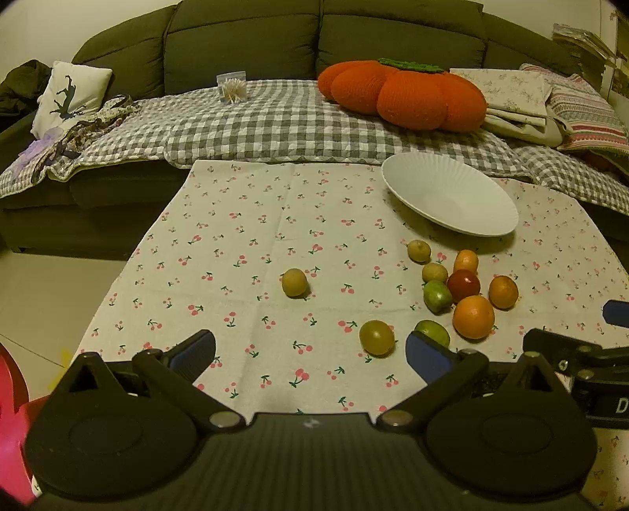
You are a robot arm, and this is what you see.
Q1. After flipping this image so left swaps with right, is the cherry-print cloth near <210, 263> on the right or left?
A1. right

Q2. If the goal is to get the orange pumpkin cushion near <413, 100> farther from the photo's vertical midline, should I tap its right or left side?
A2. left

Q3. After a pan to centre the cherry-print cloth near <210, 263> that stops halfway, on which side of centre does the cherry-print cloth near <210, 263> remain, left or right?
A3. left

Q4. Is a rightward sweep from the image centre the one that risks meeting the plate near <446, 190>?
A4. yes

